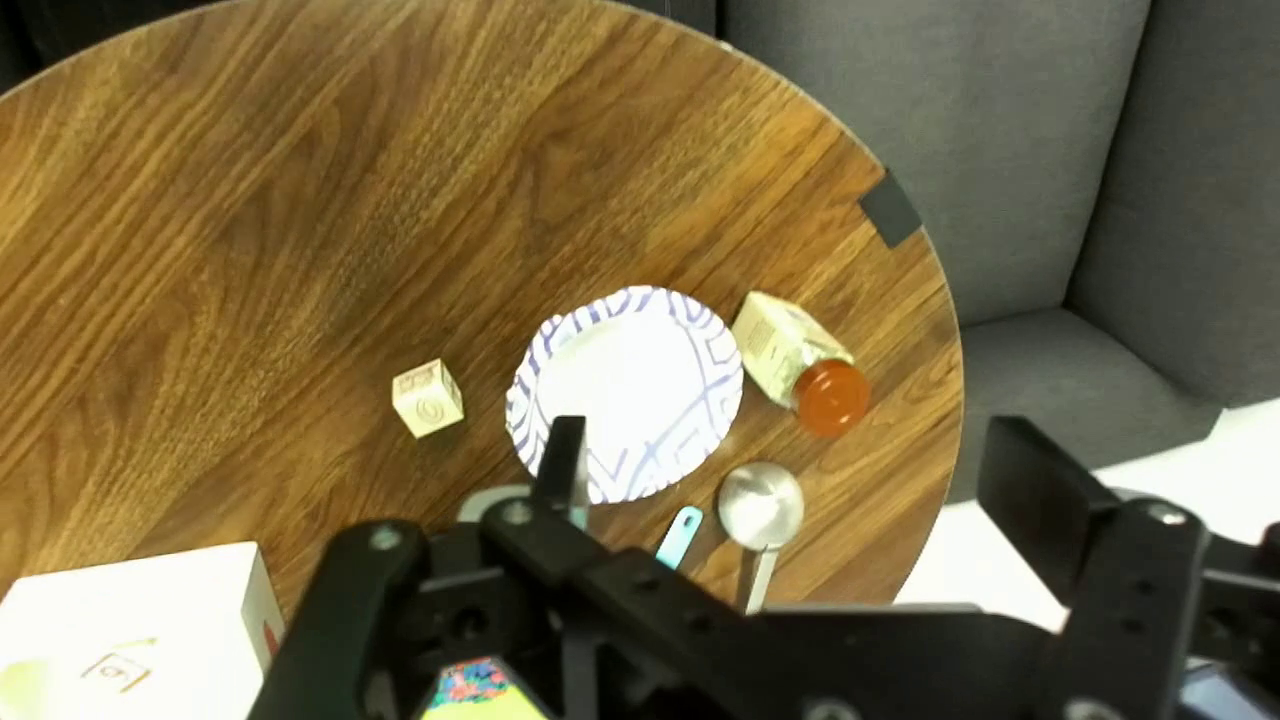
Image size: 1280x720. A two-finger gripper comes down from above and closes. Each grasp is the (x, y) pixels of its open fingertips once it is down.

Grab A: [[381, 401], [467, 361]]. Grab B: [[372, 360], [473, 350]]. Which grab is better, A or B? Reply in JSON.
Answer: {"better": "A", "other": "slips"}

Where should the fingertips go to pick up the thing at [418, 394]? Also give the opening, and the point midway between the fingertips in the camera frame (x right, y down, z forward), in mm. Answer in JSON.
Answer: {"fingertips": [[387, 408], [471, 371]], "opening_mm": 54, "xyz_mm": [-130, 16, 443]}

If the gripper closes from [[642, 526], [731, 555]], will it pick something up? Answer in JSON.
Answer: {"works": false, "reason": "misses"}

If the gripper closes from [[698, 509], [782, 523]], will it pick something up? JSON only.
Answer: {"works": true}

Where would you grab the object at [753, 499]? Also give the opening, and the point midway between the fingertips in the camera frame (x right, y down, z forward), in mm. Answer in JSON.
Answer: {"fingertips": [[706, 526], [805, 471]], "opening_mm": 86, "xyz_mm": [84, 103, 554]}

